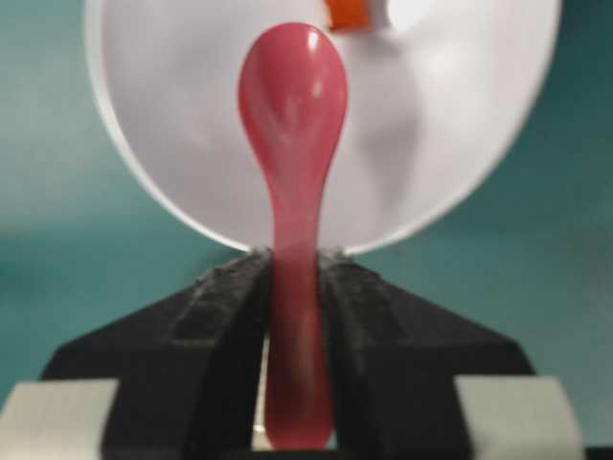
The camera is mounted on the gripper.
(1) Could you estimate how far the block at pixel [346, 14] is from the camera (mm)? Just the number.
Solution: 230
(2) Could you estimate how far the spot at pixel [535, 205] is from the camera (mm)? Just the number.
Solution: 240
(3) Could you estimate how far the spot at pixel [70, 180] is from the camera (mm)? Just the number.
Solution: 323
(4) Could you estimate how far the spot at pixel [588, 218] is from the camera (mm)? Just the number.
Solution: 233
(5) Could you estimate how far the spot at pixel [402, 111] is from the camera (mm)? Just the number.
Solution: 236
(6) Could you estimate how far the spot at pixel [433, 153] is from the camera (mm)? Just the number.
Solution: 213
